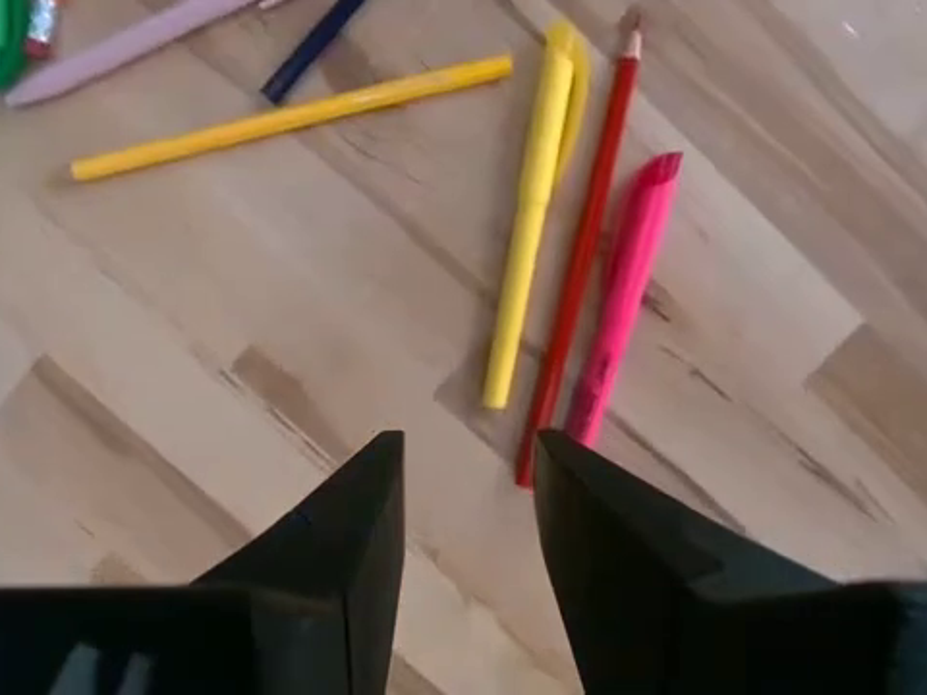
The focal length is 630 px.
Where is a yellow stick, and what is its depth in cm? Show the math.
Pixel: (464, 76)
Endpoints: (71, 173), (510, 64)
Size in pixels = sqrt((510 - 71)^2 + (173 - 64)^2) = 452 px
Physical size: about 16.0 cm
Distance = focal length * physical size / size in pixels = 630 * 16.0 / 452 = 22.3 cm
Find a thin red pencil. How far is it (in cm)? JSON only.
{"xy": [626, 66], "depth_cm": 21.9}
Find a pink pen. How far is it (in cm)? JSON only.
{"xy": [634, 248], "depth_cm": 22.2}
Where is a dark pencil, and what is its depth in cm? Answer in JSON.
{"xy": [325, 29], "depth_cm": 21.7}
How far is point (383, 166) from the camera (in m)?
0.226
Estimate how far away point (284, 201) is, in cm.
22.7
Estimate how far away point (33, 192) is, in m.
0.226
